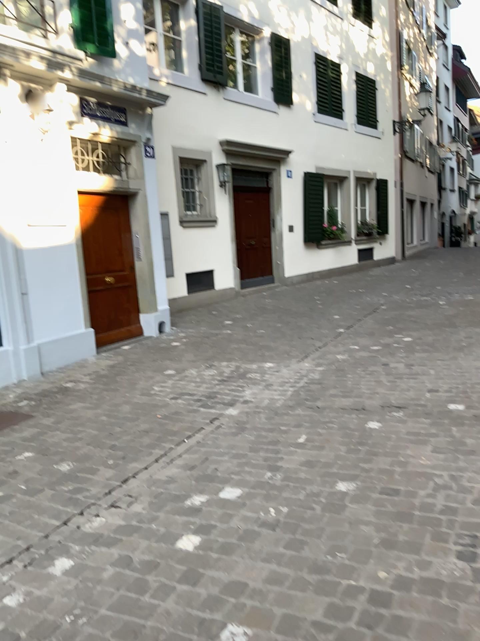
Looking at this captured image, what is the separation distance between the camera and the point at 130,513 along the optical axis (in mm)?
2557

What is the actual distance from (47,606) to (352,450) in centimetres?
173

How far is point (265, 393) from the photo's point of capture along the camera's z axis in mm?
4246

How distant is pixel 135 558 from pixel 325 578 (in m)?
0.78

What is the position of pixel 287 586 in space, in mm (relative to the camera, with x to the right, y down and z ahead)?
(175, 980, 1924)

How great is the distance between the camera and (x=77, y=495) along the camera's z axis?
2781mm

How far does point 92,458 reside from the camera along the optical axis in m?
3.23

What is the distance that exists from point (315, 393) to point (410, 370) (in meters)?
0.92

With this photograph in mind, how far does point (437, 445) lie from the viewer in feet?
9.66

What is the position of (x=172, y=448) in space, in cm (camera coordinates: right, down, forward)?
(-41, 83, 331)

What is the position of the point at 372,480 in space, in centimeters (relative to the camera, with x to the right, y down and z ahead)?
(66, 82, 263)

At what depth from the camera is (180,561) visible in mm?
2135

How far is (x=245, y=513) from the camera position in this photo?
246 centimetres

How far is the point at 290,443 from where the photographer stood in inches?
126

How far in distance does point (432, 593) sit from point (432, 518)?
1.56 ft

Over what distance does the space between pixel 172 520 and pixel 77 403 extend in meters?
2.08

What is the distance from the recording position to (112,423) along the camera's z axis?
3.80 meters
